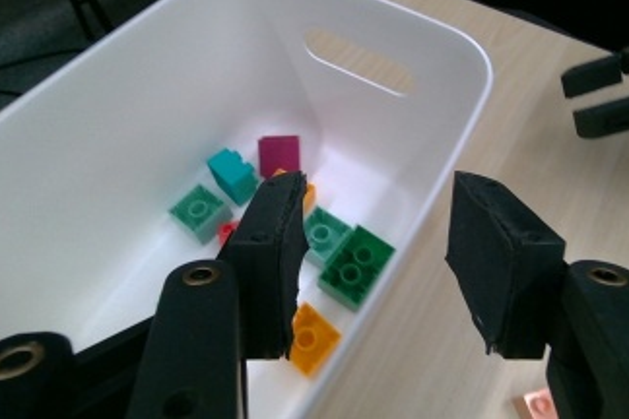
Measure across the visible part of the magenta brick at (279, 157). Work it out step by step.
Physical span ≈ 3.1 cm
Endpoints: (259, 157), (299, 157)
Span in the image = 299 − 259 = 40 px
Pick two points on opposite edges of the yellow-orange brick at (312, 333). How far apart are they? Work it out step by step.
Physical span ≈ 3.1 cm
Endpoints: (290, 359), (324, 319)
Span in the image = √((324 − 290)² + (359 − 319)²) = 52 px
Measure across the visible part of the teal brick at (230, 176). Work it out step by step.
Physical span ≈ 2.7 cm
Endpoints: (220, 187), (246, 161)
Span in the image = √((246 − 220)² + (187 − 161)²) = 37 px
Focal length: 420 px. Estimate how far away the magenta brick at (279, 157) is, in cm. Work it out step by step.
Distance = focal length × physical span / span in the image = 420 × 3.1 / 40 = 32.5 cm
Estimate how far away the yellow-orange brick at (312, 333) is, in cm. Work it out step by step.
Distance = focal length × physical span / span in the image = 420 × 3.1 / 52 = 25.0 cm
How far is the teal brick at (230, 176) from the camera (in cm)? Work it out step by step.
Distance = focal length × physical span / span in the image = 420 × 2.7 / 37 = 30.6 cm
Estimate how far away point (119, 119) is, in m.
0.242
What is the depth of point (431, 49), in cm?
23.5
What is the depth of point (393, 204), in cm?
32.6
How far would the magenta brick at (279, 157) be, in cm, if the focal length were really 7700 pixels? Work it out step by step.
Distance = focal length × physical span / span in the image = 7700 × 3.1 / 40 = 596.8 cm
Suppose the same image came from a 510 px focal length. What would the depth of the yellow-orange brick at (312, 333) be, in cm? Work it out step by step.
Distance = focal length × physical span / span in the image = 510 × 3.1 / 52 = 30.4 cm
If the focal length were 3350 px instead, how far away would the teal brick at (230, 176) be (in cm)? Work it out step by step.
Distance = focal length × physical span / span in the image = 3350 × 2.7 / 37 = 244.5 cm
